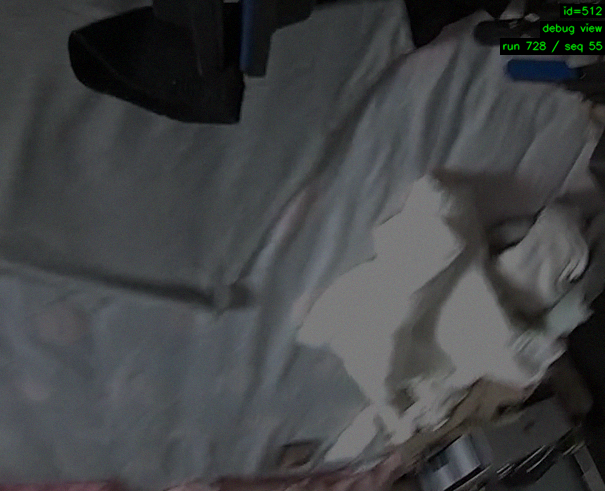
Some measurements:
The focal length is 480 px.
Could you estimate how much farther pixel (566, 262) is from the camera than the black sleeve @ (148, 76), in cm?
39.2 centimeters.
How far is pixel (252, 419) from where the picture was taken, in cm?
77.1 centimeters.
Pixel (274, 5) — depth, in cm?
8.9 centimeters.
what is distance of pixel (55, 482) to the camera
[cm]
83.0 centimeters.
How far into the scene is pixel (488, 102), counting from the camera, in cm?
41.7 centimeters.
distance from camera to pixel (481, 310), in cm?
52.9 centimeters.
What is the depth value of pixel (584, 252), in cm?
54.5 centimeters.
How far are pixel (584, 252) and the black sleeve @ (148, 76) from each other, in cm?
58.5 centimeters.
